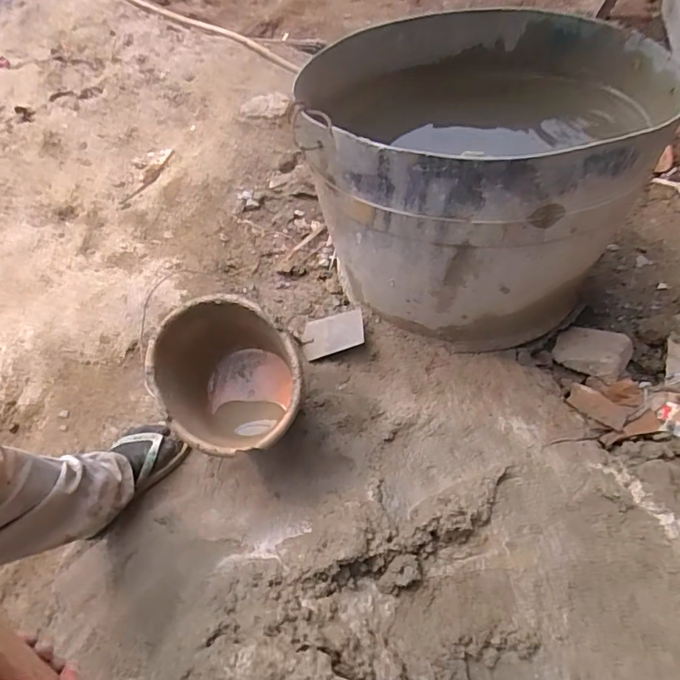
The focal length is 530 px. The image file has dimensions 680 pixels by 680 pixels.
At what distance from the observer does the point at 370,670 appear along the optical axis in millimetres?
767

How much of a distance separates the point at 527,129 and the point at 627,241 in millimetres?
413

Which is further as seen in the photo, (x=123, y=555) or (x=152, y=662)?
(x=123, y=555)

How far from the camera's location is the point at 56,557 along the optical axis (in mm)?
931

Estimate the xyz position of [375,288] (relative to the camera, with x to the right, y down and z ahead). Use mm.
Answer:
(71, -99, 1068)

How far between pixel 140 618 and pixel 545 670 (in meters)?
0.66

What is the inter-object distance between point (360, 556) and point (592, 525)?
1.276ft

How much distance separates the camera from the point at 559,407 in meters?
1.01

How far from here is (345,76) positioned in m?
1.12

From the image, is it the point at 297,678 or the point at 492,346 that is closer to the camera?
the point at 297,678

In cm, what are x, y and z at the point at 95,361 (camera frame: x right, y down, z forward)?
(-52.0, 4.7, 113.7)

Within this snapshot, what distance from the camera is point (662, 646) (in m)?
0.76

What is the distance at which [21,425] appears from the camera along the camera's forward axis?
42.17 inches

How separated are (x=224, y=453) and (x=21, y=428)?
0.49m

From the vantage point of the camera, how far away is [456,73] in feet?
3.61

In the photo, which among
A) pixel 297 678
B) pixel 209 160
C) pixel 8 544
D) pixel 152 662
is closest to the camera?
pixel 297 678

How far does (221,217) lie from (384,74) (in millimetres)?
495

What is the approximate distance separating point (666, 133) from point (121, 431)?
1081mm

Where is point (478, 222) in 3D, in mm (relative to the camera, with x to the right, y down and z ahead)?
(220, -184, 858)

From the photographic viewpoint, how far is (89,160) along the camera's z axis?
145.2 centimetres

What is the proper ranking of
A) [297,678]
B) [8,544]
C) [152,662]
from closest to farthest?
[297,678]
[8,544]
[152,662]

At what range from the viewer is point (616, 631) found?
78.7cm

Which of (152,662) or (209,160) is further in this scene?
(209,160)
